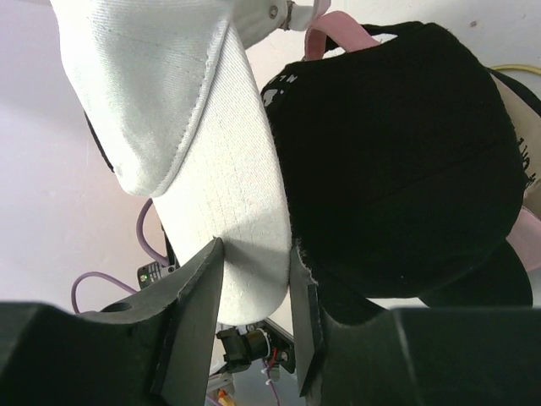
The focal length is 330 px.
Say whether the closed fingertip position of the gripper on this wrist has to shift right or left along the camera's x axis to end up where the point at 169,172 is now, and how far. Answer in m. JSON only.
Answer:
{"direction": "left", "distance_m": 0.038}

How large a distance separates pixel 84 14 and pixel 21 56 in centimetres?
84.6

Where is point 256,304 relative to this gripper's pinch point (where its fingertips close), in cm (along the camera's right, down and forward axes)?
(-0.1, 3.0, 1.2)

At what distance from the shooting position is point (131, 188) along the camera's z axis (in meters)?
0.151

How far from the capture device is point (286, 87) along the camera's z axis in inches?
7.47

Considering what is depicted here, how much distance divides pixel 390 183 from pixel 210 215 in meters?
0.090

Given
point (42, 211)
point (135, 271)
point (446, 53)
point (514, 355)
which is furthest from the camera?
point (135, 271)

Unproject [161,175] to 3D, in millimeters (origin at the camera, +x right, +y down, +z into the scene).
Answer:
(-48, -14, 145)

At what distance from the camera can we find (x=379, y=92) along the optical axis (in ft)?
0.533

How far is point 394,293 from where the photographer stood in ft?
0.661

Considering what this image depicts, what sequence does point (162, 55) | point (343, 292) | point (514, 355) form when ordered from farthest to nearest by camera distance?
point (162, 55)
point (343, 292)
point (514, 355)

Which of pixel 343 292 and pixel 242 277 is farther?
pixel 242 277

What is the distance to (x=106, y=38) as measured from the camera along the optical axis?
0.112m

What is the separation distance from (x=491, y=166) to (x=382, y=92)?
2.48 inches

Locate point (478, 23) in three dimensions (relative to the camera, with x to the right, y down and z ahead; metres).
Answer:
(0.204, -0.182, 0.322)

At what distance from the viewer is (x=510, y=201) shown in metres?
0.169

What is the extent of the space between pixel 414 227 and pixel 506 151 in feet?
0.179

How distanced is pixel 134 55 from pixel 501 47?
339mm

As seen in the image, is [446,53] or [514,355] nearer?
[514,355]

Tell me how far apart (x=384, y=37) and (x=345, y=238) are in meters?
0.117

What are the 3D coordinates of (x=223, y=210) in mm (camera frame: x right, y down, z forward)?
(-20, 1, 144)

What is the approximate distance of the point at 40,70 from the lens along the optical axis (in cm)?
75.4

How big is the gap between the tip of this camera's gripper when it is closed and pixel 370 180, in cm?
6.7

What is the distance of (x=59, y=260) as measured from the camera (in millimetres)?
813

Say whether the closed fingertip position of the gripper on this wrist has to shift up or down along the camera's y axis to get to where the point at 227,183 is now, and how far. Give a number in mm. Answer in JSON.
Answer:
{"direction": "up", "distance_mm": 27}

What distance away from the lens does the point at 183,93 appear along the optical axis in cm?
12.7

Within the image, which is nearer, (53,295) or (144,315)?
(144,315)
